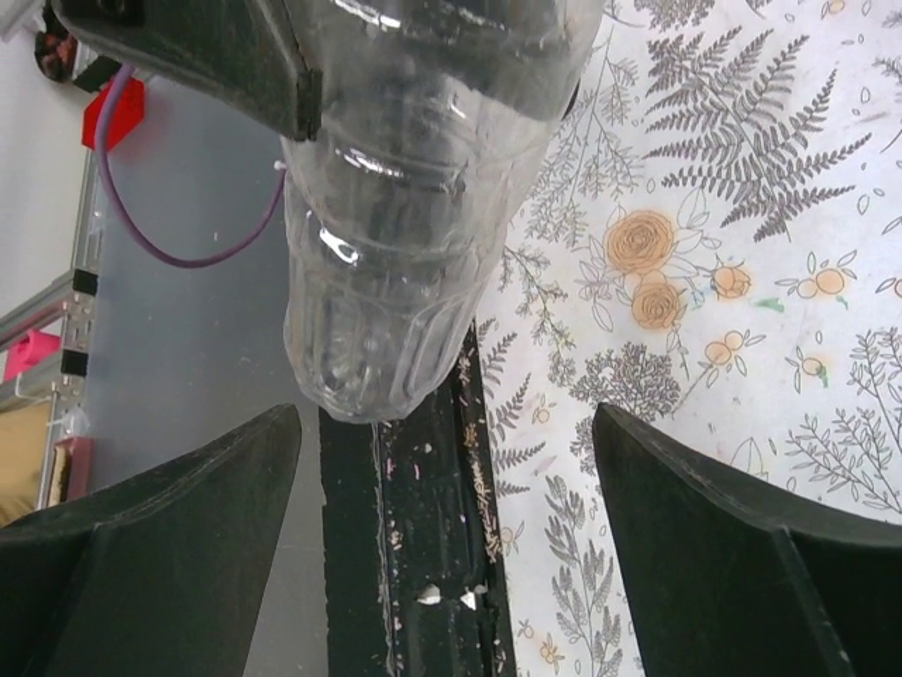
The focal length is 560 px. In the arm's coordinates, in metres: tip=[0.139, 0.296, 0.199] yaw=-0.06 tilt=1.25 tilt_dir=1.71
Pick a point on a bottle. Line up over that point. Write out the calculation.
Bottle: at (446, 95)
Going straight down, the gripper lands at: (626, 473)
Gap right in the picture ≈ 0.038 m (as if seen from straight overhead; perspective puts the point's pixel left of the landing spot)
Gap up in the picture ≈ 0.041 m
Picture right, in the arm's axes = (cos(yaw), sin(yaw)) = (cos(-0.06), sin(-0.06)) = (0.998, -0.060)
Picture up, in the arm's axes = (-sin(yaw), cos(yaw)) = (0.060, 0.998)
Move = gap right * picture right + gap up * picture up = 0.038 * (0.998, -0.060) + 0.041 * (0.060, 0.998) = (0.040, 0.039) m
Target = tip + move = (0.139, 0.296) + (0.040, 0.039) = (0.179, 0.335) m
Distance to move = sqrt(0.040^2 + 0.039^2) = 0.056 m
Already lined up (within 0.02 m)? 0.056 >= 0.02, so no
